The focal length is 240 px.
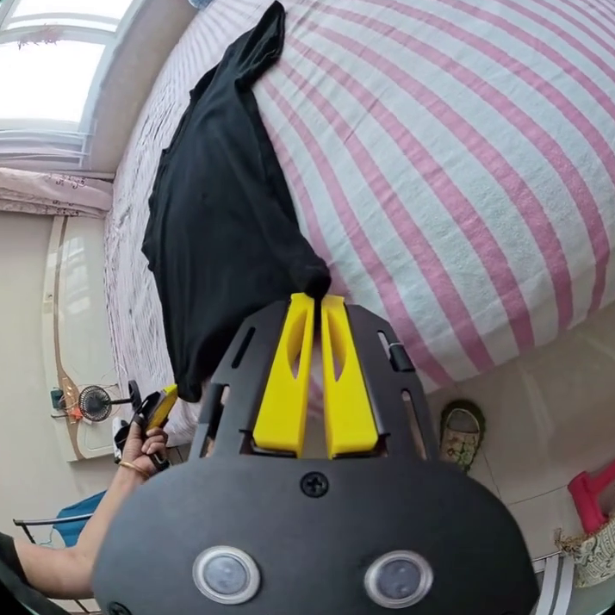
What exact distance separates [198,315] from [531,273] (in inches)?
16.71

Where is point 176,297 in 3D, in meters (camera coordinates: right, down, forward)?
(-0.277, -0.019, 0.468)

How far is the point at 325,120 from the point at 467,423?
822 mm

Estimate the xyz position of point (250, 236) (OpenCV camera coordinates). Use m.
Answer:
(-0.069, -0.085, 0.279)

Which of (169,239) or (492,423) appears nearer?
(169,239)

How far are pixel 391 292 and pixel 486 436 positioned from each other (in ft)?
2.676

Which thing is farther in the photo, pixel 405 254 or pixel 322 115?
pixel 322 115

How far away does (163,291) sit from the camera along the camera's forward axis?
52.9 cm

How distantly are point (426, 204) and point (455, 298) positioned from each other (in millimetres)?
66

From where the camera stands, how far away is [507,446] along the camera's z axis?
0.552 m

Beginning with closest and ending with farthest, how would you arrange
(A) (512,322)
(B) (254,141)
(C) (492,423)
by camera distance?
(A) (512,322)
(B) (254,141)
(C) (492,423)

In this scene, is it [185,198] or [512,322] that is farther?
[185,198]

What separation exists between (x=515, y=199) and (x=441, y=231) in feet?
0.176

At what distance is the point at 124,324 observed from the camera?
3.570ft

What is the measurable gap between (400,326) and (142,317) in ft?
3.000

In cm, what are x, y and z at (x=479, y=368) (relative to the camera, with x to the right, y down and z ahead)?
(13.8, 5.0, 16.2)

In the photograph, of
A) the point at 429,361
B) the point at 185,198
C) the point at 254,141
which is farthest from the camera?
the point at 185,198

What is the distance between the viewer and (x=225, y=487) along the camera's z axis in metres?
0.044

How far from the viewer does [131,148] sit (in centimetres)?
118.4

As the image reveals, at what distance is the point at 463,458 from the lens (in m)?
0.555

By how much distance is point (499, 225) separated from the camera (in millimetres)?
113

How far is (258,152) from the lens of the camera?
26.2 cm

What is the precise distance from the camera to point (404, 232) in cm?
15.7
